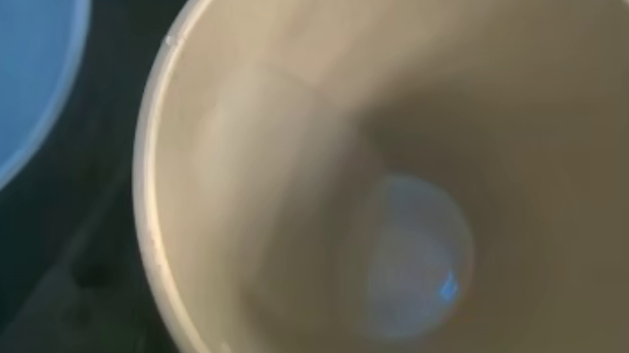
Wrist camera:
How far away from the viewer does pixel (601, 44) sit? About 0.083 metres.
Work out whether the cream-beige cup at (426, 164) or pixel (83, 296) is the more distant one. The cream-beige cup at (426, 164).
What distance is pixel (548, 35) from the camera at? About 0.090 metres.
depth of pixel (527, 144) About 0.111 metres.
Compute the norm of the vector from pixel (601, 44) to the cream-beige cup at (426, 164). About 0.061 metres.
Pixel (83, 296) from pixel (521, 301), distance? About 0.078 metres.
